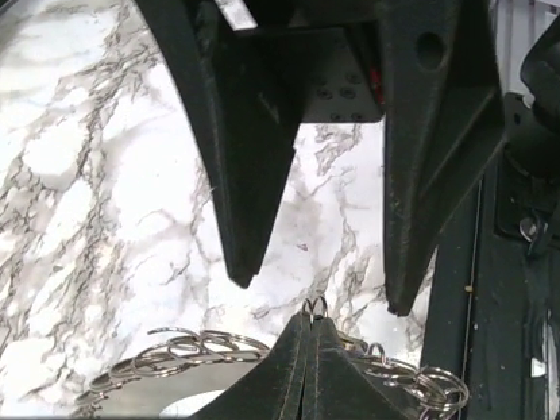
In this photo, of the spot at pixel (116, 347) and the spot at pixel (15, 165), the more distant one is the spot at pixel (15, 165).
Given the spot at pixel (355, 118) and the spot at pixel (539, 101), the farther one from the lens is the spot at pixel (539, 101).
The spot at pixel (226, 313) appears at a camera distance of 38.7 cm.
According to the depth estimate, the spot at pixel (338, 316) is 39.2 cm from the camera.
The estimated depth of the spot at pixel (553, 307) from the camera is 40.6 cm.
